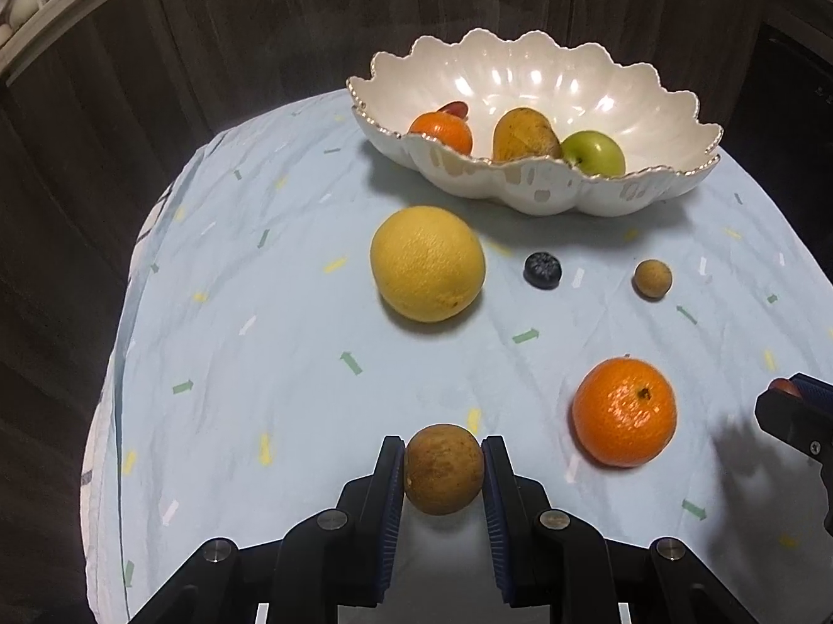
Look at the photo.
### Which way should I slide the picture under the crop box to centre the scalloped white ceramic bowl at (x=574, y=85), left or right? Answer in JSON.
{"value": "left"}

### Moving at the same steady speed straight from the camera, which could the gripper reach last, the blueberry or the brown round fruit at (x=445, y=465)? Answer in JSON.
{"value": "the blueberry"}

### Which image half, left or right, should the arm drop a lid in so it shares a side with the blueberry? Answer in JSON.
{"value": "right"}

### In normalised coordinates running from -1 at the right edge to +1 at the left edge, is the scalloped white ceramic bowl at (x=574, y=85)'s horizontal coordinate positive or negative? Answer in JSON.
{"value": "negative"}

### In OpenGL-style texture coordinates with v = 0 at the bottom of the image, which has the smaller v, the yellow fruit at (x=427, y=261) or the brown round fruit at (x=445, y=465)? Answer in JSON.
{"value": "the brown round fruit"}

